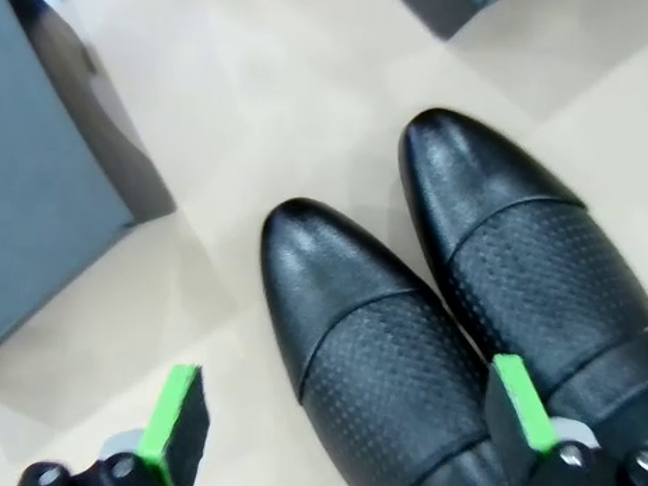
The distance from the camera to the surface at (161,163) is 29.2 centimeters.
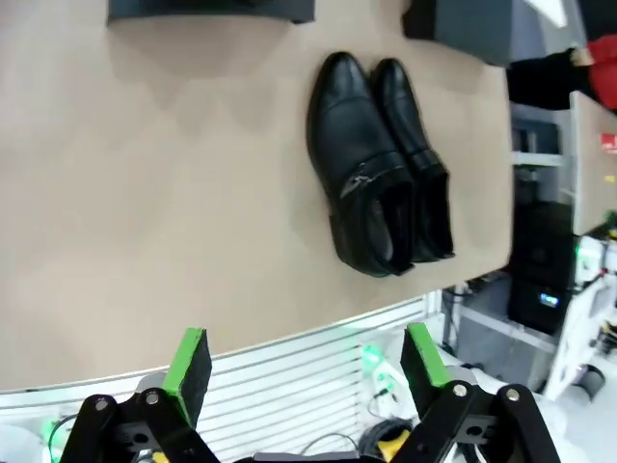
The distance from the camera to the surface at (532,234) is 147.2 centimeters.
